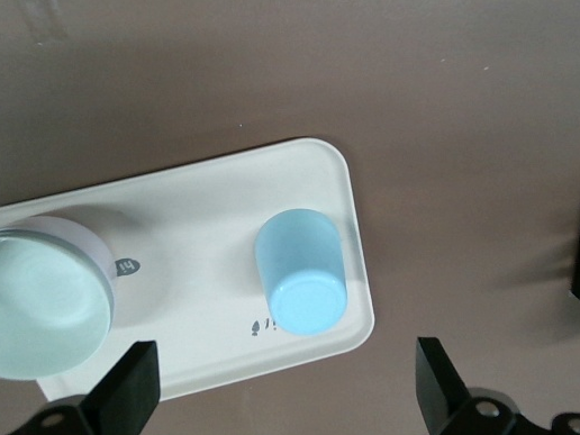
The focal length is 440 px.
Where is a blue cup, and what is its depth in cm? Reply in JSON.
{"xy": [299, 256], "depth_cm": 31.6}
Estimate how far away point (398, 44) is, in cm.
33.5
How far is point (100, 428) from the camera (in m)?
0.111
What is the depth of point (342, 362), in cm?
44.4
